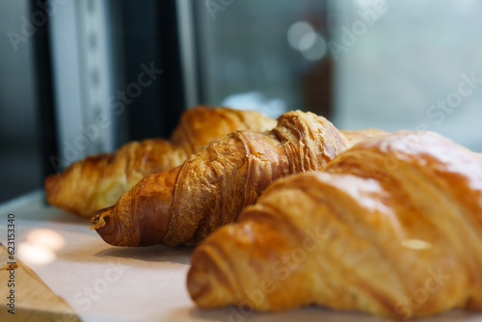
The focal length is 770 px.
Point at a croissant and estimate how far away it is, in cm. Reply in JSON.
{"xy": [218, 182], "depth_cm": 34.3}
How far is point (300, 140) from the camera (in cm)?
34.2
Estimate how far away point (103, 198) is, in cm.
41.7
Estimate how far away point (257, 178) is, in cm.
33.4
